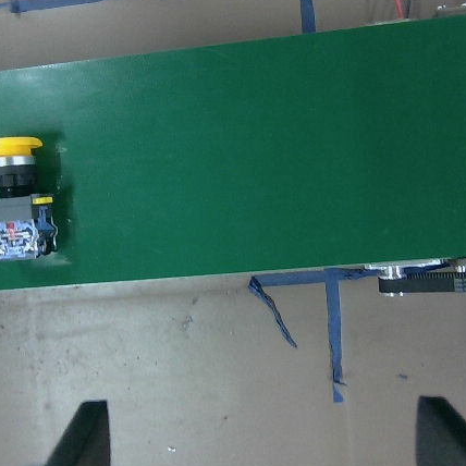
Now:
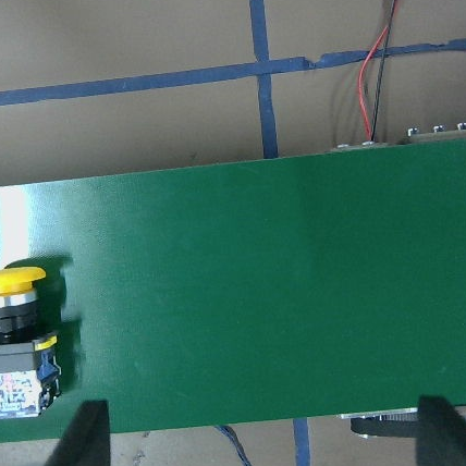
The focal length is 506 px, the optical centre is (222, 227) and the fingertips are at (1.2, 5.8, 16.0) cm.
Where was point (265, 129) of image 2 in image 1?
[304, 22]
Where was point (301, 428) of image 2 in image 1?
[333, 298]
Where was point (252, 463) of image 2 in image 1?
[288, 329]
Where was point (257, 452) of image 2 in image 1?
[294, 320]
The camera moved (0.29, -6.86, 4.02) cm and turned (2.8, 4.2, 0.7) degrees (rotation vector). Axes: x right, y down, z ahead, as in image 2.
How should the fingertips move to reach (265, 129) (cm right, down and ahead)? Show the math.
In image 1: (304, 22)
Lens distortion: small
With the camera's turn undone = (304, 22) rotated by (-2.8, -4.2, -0.7) degrees = (263, 51)
Disparity in y = 51 - 129 = -78 px
Pixels from centre = 51 - 227 = -176 px
Depth = (focal length * move down - pixels from centre * move ahead) / disparity = (506 * (-6.86) - (-176) * 4.02) / (-78) = (-3471.16 - (-707.52)) / (-78) = -2763.64 / (-78) = 35.4 cm
Right of the camera = (x - centre x) * depth / focal length = (265 - 222) * 35.4 / 506 = 3.0 cm
Down from the camera = (y - centre y) * depth / focal length = (129 - 227) * 35.4 / 506 = -6.9 cm
From the fingertips = (right, down, depth) - fingertips = (3.0, -6.9, 35.4) - (1.2, 5.8, 16.0) = (1.8, -12.7, 19.4) cm
Between the fingers? no
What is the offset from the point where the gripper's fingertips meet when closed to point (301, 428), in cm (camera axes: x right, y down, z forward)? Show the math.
In image 1: (333, 298)
Lens distortion: small
With the camera's turn undone = (333, 298) rotated by (-2.8, -4.2, -0.7) degrees = (296, 321)
Disparity in y = 321 - 428 = -107 px
Pixels from centre = 321 - 227 = 94 px
Depth = (focal length * move down - pixels from centre * move ahead) / disparity = (506 * (-6.86) - 94 * 4.02) / (-107) = (-3471.16 - 377.88) / (-107) = -3849.04 / (-107) = 36.0 cm
Right of the camera = (x - centre x) * depth / focal length = (301 - 222) * 36.0 / 506 = 5.6 cm
Down from the camera = (y - centre y) * depth / focal length = (428 - 227) * 36.0 / 506 = 14.3 cm
From the fingertips = (right, down, depth) - fingertips = (5.6, 14.3, 36.0) - (1.2, 5.8, 16.0) = (4.4, 8.5, 20.0) cm
Between the fingers? no
